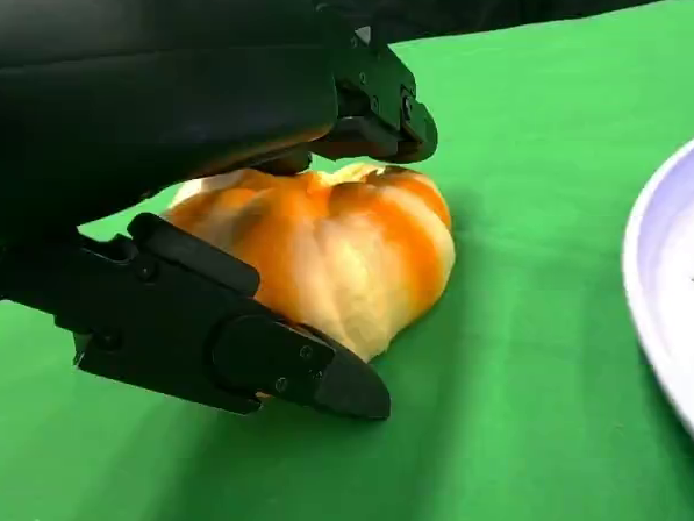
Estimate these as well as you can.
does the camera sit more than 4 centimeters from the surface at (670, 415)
Yes.

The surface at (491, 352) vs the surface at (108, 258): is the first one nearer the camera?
No.

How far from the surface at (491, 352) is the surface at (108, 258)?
10.1 centimeters.

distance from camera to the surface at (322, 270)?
12.1 centimeters.

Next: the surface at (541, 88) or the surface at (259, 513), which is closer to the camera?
The surface at (259, 513).

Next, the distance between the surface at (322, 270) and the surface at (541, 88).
21.8 centimeters.

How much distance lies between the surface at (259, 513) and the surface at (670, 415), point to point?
9.8 centimeters.

